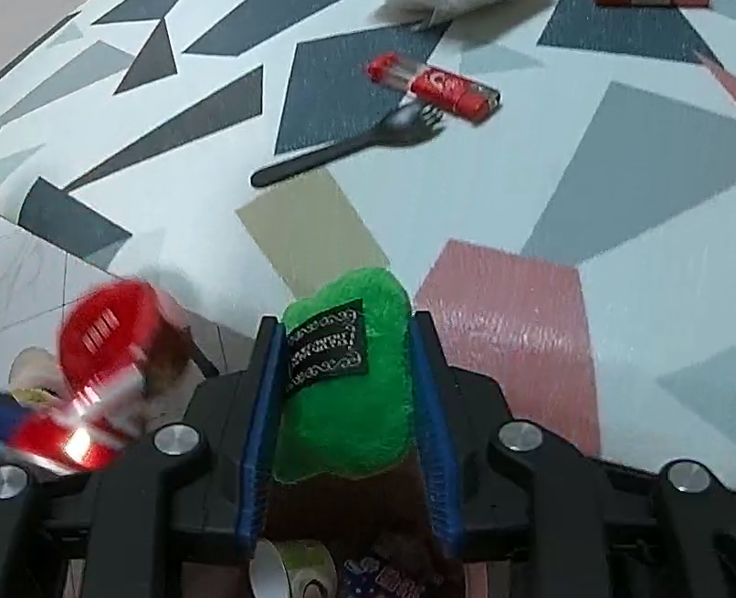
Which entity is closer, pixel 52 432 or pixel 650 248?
pixel 52 432

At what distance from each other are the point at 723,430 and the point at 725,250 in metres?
0.077

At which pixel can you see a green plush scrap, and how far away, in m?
(344, 377), 0.115 m

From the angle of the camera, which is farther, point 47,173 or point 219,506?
point 47,173

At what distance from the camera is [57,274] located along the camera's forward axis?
39.35 inches

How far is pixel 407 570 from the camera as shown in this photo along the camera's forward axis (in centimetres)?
48.1

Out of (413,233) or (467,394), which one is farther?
(413,233)

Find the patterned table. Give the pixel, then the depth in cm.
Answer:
[709, 249], 19.7 cm

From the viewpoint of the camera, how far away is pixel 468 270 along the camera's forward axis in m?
0.218

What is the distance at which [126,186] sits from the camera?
0.297 m

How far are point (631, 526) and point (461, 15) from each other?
0.353m

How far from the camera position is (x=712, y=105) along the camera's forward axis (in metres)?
0.243

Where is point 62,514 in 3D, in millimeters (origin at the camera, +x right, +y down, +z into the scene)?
(-43, 33, 69)

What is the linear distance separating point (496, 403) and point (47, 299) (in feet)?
3.541

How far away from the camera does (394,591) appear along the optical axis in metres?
0.466

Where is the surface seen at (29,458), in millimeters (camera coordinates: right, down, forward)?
(-100, 53, 144)

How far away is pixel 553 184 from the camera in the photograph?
23.5 cm

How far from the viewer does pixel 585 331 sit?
0.191m

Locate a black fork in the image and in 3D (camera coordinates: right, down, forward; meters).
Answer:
(344,150), at (-0.012, -0.075, 0.276)

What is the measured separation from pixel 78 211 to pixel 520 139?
0.247 meters
